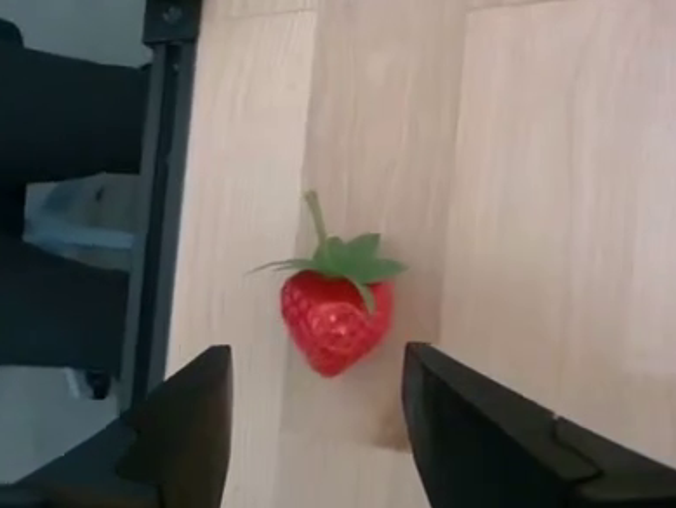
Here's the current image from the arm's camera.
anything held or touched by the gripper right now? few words Nothing, jaws are open
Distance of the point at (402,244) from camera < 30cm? yep
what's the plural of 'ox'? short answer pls Oxen
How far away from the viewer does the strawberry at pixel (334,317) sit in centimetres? 14.6cm
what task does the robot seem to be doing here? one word Picking
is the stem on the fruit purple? No, it's green
